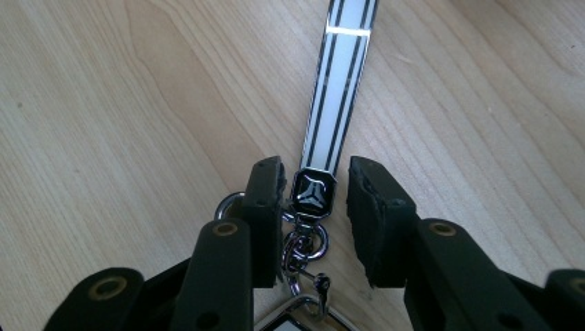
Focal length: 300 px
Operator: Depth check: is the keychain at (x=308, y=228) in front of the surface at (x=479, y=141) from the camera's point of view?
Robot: yes
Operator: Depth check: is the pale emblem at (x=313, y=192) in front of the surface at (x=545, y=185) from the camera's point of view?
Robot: yes
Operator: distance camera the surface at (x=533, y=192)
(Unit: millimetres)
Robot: 114 mm
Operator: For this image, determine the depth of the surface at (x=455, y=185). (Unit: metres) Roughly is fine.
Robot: 0.12 m
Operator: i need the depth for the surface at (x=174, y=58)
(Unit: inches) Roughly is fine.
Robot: 5 in
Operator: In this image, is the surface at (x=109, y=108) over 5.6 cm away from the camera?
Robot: yes
